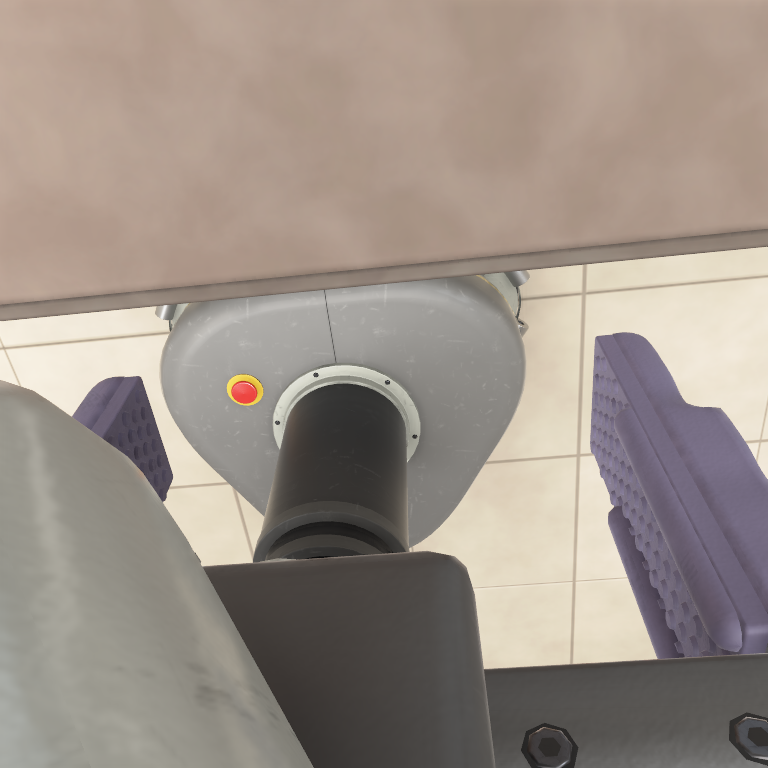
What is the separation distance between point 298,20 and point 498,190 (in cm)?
11.6

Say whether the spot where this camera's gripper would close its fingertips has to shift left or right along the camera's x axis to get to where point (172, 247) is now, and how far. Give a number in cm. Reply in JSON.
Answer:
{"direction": "left", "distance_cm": 10.2}

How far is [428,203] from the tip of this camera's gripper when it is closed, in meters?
0.21

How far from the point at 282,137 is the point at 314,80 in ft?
0.10

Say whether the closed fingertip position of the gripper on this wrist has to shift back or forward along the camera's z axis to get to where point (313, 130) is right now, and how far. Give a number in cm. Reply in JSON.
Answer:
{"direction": "forward", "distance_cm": 17.2}

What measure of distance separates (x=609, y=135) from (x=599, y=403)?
226 mm

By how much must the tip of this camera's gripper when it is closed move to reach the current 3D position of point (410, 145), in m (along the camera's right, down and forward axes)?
(0.015, -0.115, 0.175)

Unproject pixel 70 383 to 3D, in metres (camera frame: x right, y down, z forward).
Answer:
(-0.541, -0.001, 1.249)

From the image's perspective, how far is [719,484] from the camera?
104 mm

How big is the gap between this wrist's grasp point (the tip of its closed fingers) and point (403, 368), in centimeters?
76.8

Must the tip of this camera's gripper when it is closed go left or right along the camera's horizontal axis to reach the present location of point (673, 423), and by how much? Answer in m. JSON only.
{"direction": "right", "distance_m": 0.050}

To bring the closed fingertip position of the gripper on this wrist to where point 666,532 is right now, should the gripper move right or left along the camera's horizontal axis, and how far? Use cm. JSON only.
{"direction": "right", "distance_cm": 4.2}

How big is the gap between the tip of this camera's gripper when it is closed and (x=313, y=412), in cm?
71.8

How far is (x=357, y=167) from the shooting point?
1.111ft

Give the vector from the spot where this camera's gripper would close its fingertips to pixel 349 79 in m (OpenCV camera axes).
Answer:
(-0.012, -0.140, 0.161)

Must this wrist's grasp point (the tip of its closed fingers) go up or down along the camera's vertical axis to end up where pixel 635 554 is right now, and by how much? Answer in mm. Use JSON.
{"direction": "down", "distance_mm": 24}

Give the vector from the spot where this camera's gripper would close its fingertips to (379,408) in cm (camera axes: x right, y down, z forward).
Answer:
(-0.3, 2.4, 73.2)

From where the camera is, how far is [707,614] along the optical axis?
8.8 cm

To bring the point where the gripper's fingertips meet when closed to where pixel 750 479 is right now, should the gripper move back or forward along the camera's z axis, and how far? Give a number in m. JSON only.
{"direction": "back", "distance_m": 0.053}

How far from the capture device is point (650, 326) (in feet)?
3.86
